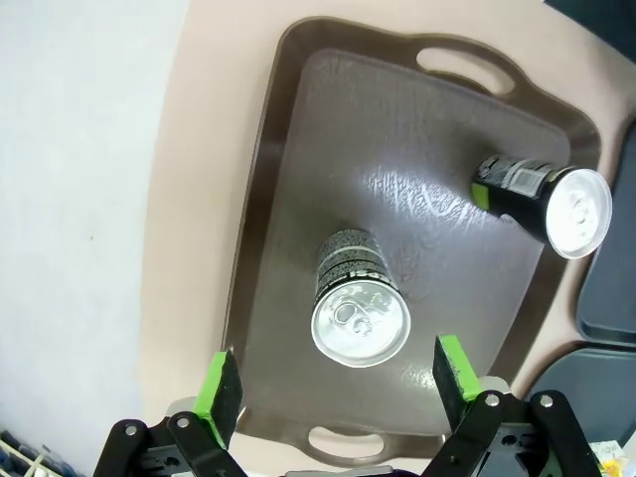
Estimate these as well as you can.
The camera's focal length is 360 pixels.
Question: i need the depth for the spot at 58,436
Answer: 1517 mm

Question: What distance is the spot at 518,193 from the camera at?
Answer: 197 mm

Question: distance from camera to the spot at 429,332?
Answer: 320 mm

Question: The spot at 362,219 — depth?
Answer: 290 mm

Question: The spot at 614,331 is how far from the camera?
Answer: 323 mm

